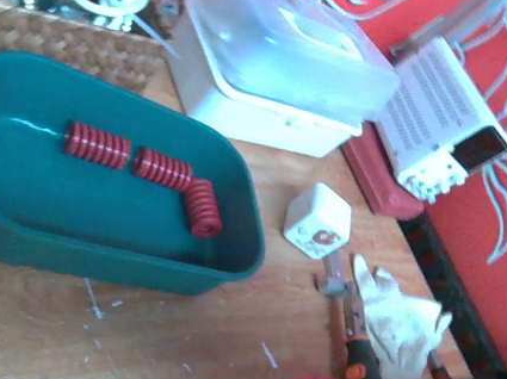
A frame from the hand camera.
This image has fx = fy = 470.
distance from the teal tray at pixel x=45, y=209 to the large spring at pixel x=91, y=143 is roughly 7 cm
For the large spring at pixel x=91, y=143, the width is 3 cm.
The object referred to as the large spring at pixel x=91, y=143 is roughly 5 cm long.
